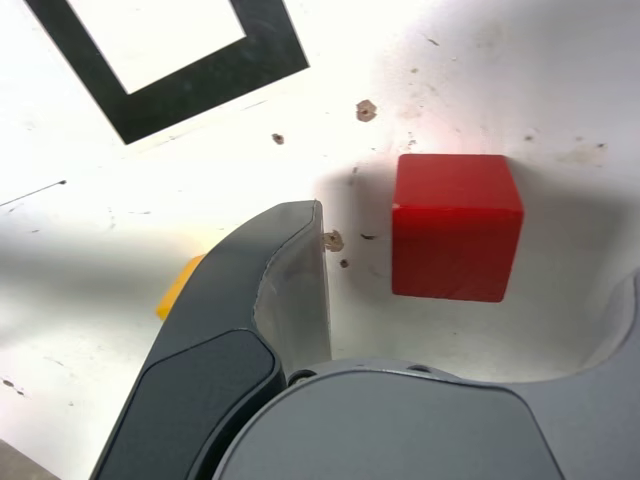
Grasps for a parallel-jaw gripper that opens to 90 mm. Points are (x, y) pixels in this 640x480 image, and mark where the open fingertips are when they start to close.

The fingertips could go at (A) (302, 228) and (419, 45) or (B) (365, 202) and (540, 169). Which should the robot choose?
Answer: B

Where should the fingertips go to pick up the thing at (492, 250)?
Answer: [[367, 207], [532, 213]]

